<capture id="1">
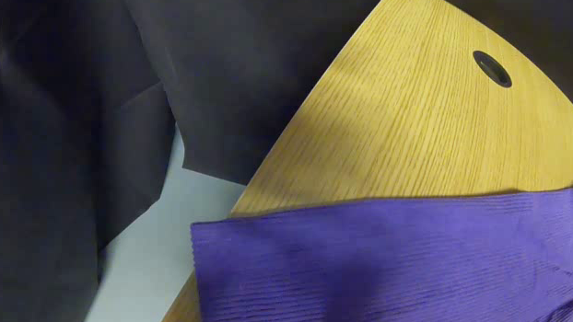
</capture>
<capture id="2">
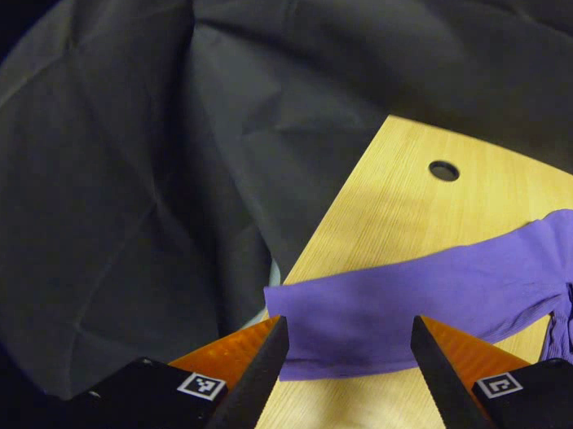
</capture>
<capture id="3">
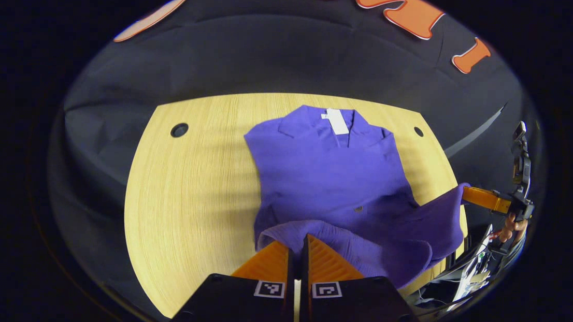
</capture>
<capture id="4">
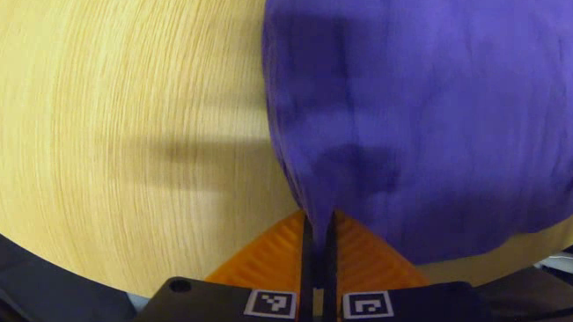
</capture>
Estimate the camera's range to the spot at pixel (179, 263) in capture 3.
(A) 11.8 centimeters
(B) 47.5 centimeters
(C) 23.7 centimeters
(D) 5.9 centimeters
C
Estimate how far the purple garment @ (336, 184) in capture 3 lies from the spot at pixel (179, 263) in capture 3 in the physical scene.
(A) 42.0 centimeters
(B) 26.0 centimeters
A
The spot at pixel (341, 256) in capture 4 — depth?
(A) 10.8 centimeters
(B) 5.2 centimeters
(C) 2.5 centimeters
A
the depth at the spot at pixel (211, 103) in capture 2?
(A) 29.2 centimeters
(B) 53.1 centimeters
B
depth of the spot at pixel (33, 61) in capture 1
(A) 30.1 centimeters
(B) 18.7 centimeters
A
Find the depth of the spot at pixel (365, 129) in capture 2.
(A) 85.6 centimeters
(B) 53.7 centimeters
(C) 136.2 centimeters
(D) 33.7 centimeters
B
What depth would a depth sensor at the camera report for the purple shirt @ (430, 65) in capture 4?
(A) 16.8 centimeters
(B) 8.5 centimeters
A
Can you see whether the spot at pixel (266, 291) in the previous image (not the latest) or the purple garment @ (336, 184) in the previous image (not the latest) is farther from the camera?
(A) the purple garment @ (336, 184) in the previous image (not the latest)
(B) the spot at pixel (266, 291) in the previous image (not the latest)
A
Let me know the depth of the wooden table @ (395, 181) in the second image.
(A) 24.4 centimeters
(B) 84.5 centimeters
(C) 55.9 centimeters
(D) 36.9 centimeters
D
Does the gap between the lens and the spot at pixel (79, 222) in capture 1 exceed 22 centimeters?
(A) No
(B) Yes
B
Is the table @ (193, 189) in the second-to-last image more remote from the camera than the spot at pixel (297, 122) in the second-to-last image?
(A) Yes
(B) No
B
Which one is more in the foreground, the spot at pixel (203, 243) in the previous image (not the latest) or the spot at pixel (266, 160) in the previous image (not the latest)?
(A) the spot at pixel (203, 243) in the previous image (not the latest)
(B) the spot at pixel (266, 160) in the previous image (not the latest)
A
